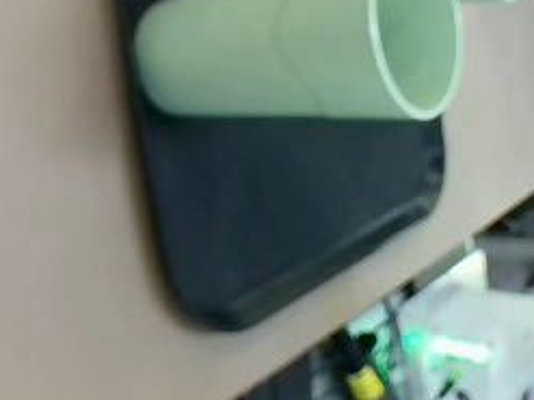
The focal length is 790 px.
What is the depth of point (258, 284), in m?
0.50
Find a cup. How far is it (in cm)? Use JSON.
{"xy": [349, 31], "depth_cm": 32.5}
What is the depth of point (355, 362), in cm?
80.4
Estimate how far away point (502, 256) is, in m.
2.52
